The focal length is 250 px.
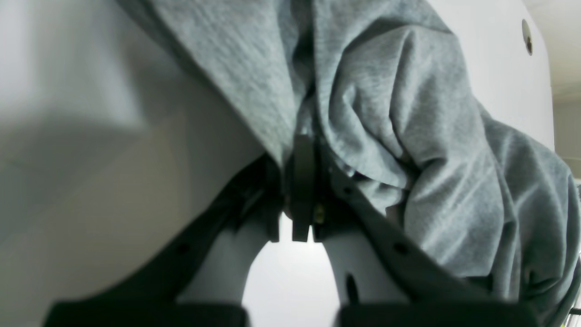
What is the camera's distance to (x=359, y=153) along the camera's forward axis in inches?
5.60

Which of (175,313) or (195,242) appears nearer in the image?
(175,313)

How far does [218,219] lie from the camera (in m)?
0.072

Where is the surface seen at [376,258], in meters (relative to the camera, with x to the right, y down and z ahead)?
(0.021, 0.023, 0.061)

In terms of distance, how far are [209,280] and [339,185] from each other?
0.050 metres

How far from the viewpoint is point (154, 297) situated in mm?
49

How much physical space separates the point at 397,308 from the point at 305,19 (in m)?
0.145

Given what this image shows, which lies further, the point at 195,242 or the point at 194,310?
the point at 195,242

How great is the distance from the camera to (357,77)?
144 mm

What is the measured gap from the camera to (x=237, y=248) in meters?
0.078

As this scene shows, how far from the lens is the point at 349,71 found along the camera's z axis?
14.4cm

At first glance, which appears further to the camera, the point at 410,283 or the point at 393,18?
the point at 393,18

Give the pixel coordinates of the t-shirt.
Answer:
(408, 114)

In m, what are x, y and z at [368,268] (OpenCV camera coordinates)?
(0.021, 0.028, 0.066)

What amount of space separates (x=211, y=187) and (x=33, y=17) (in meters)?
0.090

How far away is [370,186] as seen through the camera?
152mm

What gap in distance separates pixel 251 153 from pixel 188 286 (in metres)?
0.085

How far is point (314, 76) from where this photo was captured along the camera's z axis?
0.140m
